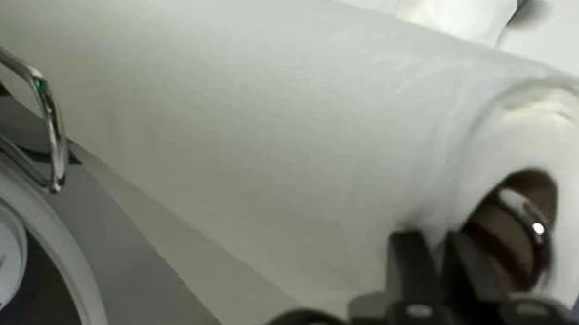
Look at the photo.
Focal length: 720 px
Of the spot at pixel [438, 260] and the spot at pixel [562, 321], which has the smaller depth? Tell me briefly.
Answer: Closer: the spot at pixel [562, 321]
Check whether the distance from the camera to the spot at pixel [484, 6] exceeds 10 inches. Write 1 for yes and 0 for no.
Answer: 1
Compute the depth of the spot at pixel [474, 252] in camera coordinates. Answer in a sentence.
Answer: I'd say 6.1 inches.
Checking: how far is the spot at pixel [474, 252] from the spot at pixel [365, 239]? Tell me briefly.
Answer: About 1.1 inches apart.
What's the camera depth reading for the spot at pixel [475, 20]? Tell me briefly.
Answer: Looks like 23.4 inches.
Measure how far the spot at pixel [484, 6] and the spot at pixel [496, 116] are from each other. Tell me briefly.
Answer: Just about 18.1 inches.
